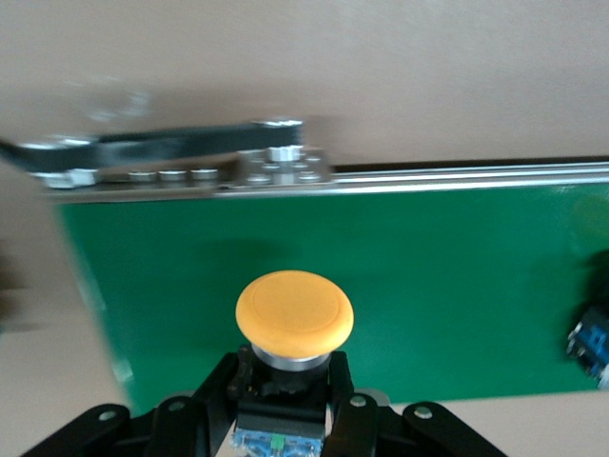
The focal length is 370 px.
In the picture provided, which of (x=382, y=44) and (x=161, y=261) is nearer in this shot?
(x=161, y=261)

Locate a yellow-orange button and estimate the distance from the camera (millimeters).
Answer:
(294, 317), 119 millimeters

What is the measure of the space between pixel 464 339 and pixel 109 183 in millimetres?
209

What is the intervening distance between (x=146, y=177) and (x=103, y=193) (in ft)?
0.066

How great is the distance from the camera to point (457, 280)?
0.647 ft

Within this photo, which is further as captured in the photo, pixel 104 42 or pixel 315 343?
pixel 104 42

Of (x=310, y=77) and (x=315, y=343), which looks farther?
(x=310, y=77)

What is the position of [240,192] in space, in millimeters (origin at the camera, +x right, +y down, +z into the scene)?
(-31, -18, 171)

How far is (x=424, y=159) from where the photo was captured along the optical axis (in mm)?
240

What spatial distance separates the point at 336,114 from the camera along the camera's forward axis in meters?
0.224

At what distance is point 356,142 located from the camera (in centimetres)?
23.2

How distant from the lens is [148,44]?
0.658 feet

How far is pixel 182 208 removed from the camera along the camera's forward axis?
172 millimetres

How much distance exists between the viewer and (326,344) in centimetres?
11.7

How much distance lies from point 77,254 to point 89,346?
0.149m

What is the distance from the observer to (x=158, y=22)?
0.644 ft

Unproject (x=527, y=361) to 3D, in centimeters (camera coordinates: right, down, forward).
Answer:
(13.6, 8.0, 22.6)

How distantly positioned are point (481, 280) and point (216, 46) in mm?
193
